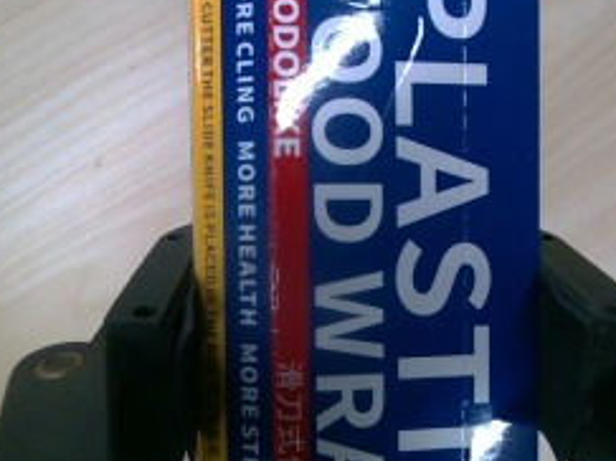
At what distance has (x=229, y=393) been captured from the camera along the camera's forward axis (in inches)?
3.30

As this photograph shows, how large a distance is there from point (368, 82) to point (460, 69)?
1.4 cm

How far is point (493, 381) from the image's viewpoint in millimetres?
87

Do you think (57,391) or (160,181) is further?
(160,181)

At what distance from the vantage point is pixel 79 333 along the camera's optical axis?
0.668 feet

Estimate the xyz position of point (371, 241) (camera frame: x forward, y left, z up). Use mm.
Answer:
(84, -10, -2)

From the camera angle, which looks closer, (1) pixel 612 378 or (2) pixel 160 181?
(1) pixel 612 378

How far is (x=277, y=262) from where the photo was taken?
0.08 m

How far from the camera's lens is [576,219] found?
0.22 metres

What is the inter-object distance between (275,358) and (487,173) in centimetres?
4.3

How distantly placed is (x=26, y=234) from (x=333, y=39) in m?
0.16

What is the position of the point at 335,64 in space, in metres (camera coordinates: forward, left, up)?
(0.082, -0.004, 0.025)

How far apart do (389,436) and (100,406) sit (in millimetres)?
45

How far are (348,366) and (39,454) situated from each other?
45 millimetres

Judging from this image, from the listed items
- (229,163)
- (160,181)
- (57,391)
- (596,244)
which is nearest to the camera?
(57,391)

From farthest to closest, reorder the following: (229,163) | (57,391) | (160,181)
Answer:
(160,181), (229,163), (57,391)

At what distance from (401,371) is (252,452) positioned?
26 millimetres

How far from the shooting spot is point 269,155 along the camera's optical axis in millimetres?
83

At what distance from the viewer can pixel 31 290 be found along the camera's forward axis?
199 millimetres

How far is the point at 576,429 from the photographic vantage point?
0.08 m

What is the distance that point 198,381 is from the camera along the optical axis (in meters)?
0.08

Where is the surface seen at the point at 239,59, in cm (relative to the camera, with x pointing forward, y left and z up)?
(8.1, 1.0, 2.5)

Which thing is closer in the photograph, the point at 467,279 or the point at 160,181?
the point at 467,279
